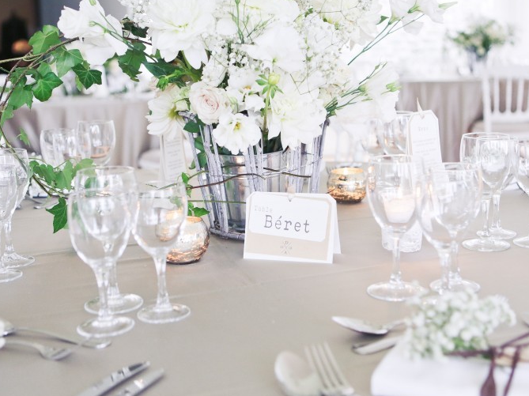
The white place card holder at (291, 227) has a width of twelve centimetres.
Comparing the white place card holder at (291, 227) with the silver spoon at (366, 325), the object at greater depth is the white place card holder.
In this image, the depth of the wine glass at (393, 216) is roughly one hundred twenty-three centimetres.
